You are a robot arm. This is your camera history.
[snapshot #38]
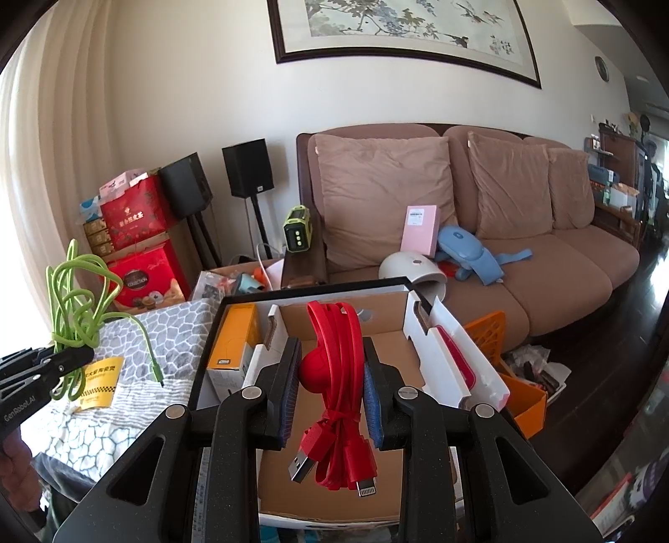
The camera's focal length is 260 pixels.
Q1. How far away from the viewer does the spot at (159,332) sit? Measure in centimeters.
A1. 41.1 cm

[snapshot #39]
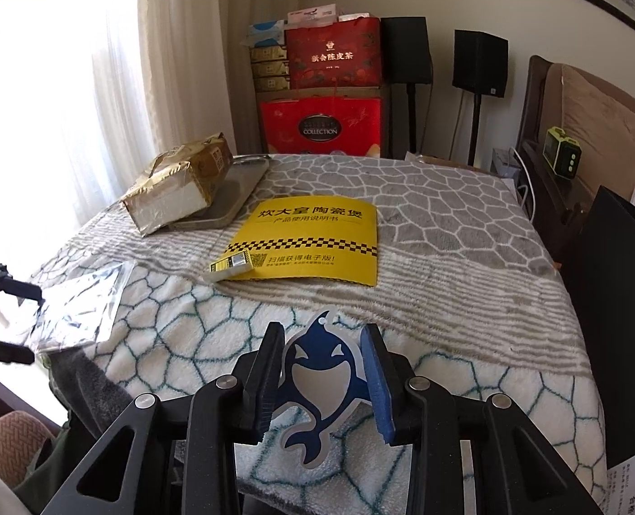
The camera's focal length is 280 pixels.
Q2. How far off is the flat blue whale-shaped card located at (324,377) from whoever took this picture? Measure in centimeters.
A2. 10.7 cm

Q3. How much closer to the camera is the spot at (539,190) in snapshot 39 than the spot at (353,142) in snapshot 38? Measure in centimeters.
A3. 39.7 cm

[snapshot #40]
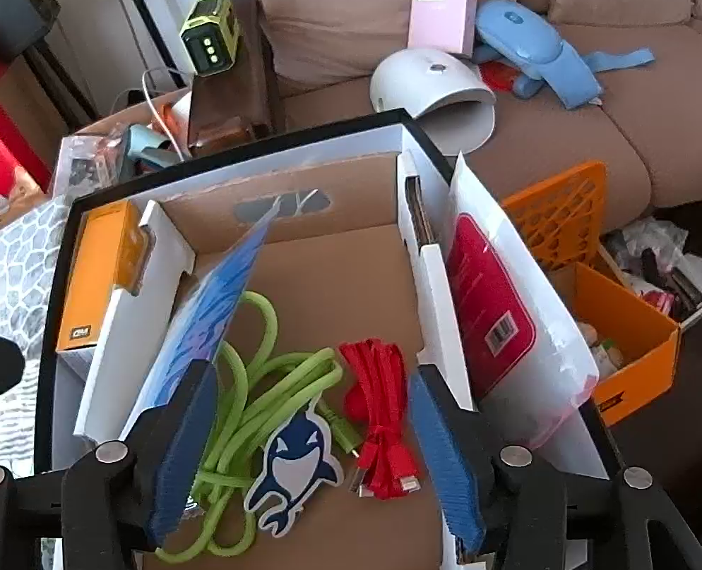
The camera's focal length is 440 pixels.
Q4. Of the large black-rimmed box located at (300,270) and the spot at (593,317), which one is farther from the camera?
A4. The spot at (593,317)

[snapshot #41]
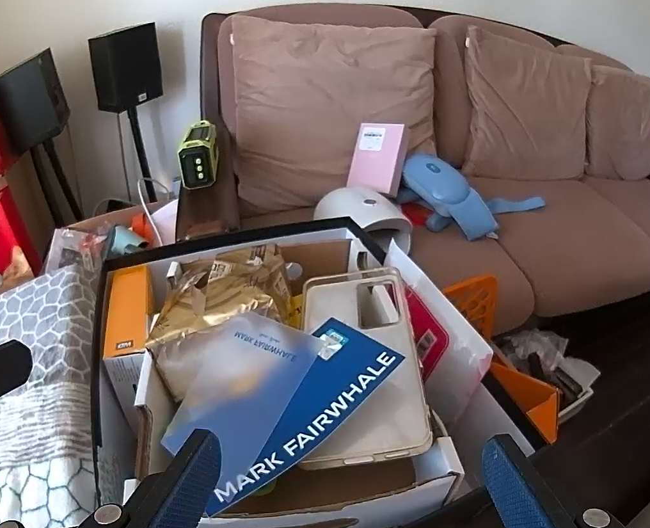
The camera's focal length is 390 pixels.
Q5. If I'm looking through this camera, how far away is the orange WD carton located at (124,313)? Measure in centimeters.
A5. 30.8 cm

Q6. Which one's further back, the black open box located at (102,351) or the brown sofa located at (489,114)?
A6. The brown sofa

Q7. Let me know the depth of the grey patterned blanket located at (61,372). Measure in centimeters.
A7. 32.8 cm

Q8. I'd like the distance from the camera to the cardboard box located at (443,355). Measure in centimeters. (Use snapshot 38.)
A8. 20.5 cm

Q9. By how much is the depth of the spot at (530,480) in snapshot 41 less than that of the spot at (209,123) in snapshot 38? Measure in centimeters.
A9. 86.3 cm

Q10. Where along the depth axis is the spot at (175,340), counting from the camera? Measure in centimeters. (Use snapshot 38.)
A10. 38.6 cm

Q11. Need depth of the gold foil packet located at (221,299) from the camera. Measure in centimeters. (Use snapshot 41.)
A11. 25.5 cm

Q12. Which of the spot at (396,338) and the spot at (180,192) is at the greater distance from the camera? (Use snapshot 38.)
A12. The spot at (180,192)

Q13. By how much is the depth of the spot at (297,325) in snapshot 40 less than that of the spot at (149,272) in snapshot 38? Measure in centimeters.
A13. 46.8 cm

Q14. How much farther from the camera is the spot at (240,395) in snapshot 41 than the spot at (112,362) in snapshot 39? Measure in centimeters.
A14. 7.6 cm

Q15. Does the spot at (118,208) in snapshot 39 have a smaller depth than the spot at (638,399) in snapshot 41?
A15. Yes

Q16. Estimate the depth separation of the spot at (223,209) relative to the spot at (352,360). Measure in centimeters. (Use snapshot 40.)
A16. 7.1 cm

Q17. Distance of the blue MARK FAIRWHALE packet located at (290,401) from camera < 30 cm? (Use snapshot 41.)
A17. Yes

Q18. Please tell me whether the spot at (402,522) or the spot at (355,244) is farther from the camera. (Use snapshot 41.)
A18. The spot at (355,244)

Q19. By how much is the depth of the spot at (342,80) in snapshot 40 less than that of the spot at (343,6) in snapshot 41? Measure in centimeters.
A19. 22.0 cm

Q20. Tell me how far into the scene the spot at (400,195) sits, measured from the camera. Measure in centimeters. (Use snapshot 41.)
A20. 92.9 cm

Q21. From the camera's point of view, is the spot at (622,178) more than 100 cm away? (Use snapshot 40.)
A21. No

